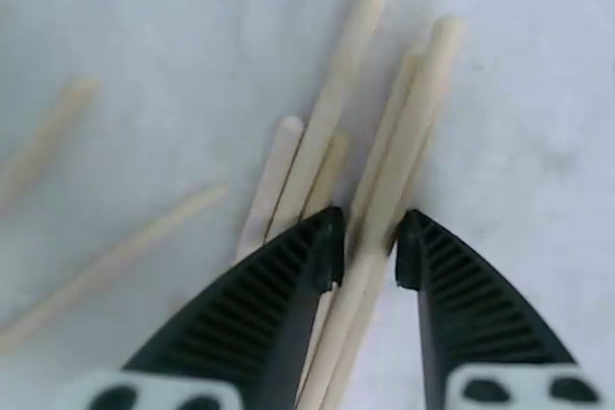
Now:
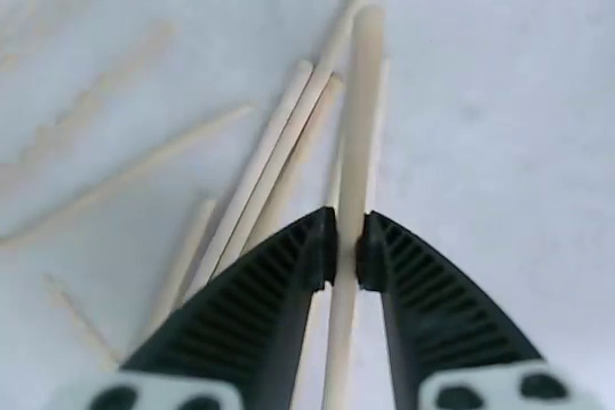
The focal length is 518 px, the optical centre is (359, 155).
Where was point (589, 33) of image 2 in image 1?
out of view
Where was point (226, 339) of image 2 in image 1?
on the gripper
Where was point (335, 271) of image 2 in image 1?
on the gripper
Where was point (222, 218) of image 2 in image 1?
hidden
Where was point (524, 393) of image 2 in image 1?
on the gripper
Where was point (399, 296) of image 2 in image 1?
on the gripper
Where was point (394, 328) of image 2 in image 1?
on the gripper
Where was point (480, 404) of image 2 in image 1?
on the gripper
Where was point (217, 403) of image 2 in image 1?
on the gripper
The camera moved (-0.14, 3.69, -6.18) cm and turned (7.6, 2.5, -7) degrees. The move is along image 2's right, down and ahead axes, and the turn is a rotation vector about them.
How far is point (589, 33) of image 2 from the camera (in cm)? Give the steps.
Same point in image 1: out of view, so can't triangulate
Depth by eye ~ 17.4 cm
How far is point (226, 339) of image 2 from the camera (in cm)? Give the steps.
Same point in image 1: it moves with the camera, so can't triangulate
Depth by eye ~ 8.9 cm
